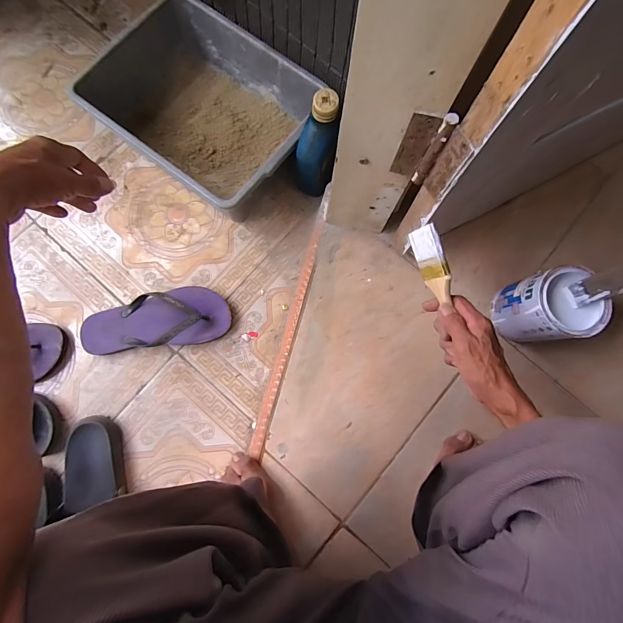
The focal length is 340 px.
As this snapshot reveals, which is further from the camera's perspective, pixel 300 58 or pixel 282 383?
pixel 300 58

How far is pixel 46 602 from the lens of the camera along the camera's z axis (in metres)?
0.140

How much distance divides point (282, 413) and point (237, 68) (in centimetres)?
71.1

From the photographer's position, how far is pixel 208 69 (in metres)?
0.738

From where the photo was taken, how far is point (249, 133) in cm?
70.3

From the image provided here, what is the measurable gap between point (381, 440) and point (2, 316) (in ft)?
1.653

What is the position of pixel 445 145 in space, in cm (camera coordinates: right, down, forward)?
(14.1, -17.6, 35.4)

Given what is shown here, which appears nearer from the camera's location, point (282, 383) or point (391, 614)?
point (391, 614)

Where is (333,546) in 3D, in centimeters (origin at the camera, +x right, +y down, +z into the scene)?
(3.3, 35.5, 51.8)

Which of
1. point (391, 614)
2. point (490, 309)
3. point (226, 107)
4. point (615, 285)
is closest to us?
point (391, 614)

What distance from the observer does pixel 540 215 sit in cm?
63.8

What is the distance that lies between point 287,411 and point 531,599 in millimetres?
397

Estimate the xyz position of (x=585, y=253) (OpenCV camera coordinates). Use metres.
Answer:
(0.502, -0.106, 0.617)

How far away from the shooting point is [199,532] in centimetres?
23.0

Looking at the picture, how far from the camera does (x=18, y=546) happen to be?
0.457 feet

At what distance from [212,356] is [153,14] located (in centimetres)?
65.7

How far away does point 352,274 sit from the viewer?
590 mm

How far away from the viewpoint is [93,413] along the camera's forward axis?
2.005ft

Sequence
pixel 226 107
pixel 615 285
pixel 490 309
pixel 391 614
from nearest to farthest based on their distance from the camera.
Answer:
pixel 391 614 → pixel 615 285 → pixel 490 309 → pixel 226 107

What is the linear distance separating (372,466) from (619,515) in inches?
16.57

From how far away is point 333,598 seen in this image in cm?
35.5

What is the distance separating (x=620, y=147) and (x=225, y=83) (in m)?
0.828

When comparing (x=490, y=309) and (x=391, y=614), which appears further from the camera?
(x=490, y=309)
